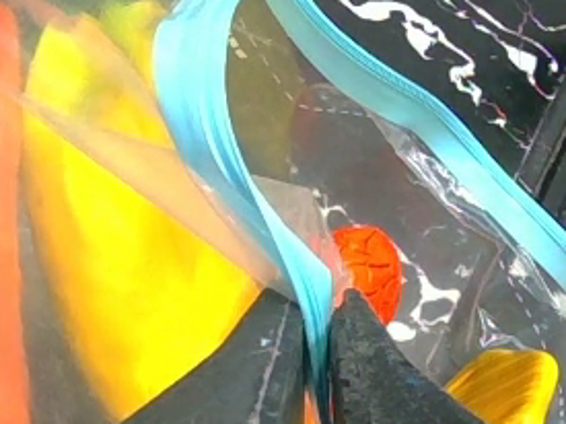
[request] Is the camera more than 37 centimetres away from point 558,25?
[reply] yes
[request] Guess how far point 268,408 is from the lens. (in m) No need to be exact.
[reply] 0.10 metres
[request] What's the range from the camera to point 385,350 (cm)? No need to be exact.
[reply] 11 centimetres
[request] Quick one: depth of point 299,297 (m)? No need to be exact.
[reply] 0.13 metres
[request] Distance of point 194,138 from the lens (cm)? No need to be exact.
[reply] 13 centimetres
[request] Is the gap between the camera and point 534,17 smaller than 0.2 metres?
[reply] no
